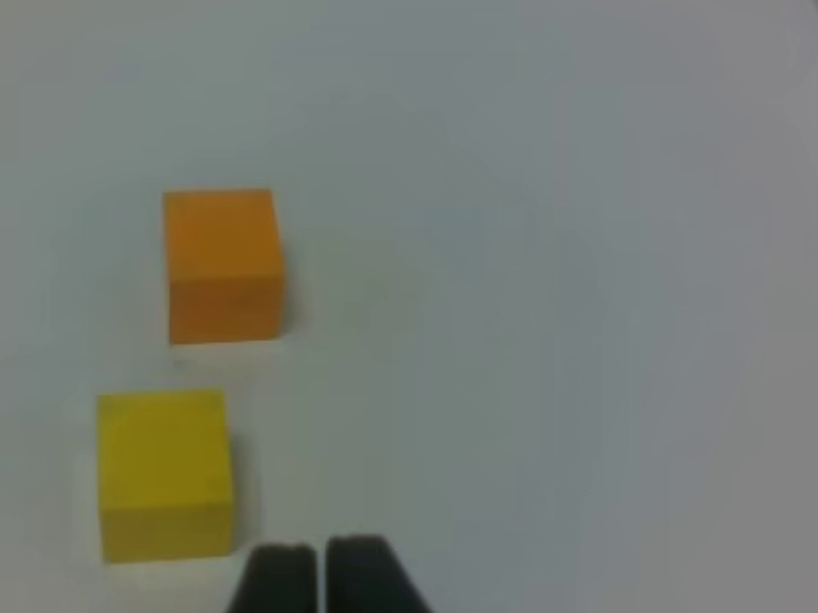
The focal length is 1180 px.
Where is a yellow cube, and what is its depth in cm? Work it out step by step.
Location: (164, 462)
Edge pixels: (161, 394), (170, 559)
Size in pixels = sqrt((170 - 161)**2 + (559 - 394)**2) = 165 px
Real size ~ 5.3 cm
Distance from the camera = focal length * real size / size in pixels = 1180 * 5.3 / 165 = 37.9 cm
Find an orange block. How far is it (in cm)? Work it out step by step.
Location: (224, 253)
Edge pixels: (221, 192), (229, 341)
Size in pixels = sqrt((229 - 221)**2 + (341 - 192)**2) = 149 px
Real size ~ 5.5 cm
Distance from the camera = focal length * real size / size in pixels = 1180 * 5.5 / 149 = 43.6 cm
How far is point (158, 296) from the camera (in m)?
0.45
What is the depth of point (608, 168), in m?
0.51
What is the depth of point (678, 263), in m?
0.48
